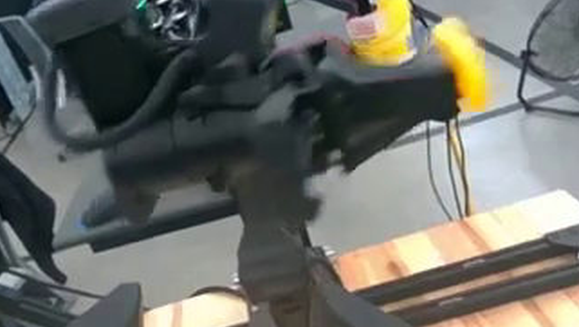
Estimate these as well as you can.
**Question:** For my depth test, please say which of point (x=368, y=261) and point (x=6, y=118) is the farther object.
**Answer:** Comparing how far point (x=368, y=261) and point (x=6, y=118) are from the camera, the farther is point (x=6, y=118).

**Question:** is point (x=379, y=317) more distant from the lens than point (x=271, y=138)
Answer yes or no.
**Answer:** no

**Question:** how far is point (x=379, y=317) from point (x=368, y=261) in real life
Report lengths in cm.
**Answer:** Point (x=368, y=261) and point (x=379, y=317) are 78.8 centimetres apart.

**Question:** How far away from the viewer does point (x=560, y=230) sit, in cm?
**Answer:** In camera coordinates, point (x=560, y=230) has a depth of 80.5 centimetres.

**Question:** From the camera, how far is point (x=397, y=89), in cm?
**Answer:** The distance between the camera and point (x=397, y=89) comes out to 32.8 centimetres.

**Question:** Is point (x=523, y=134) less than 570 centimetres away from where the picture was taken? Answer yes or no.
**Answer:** yes

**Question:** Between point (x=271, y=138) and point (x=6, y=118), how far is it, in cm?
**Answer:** Between point (x=6, y=118) and point (x=271, y=138), the distance is 513.8 centimetres.

